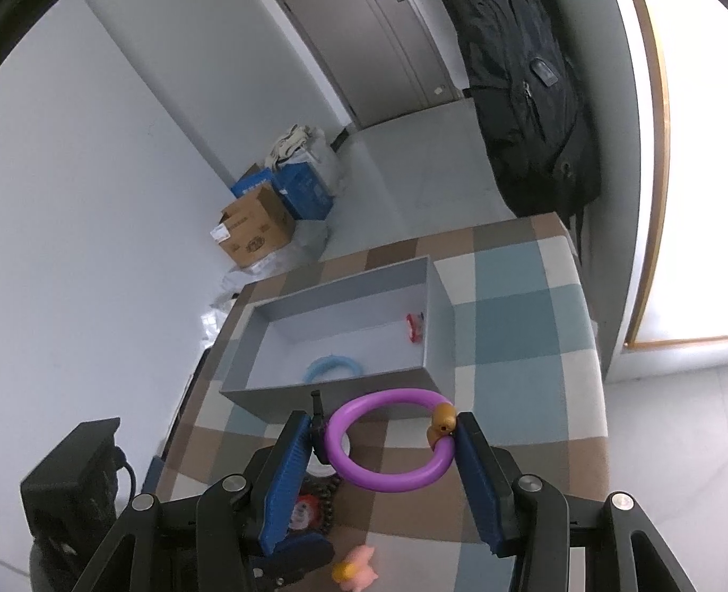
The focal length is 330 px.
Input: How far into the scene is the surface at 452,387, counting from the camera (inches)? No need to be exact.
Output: 8 inches.
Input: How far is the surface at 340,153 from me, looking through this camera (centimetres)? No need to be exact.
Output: 220 centimetres.
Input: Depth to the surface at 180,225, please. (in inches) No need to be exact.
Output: 44 inches.
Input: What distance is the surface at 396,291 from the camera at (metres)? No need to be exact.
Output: 0.26 metres.
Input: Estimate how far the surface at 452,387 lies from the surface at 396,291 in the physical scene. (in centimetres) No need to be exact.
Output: 9 centimetres.
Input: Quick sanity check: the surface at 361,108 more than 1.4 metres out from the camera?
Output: Yep.
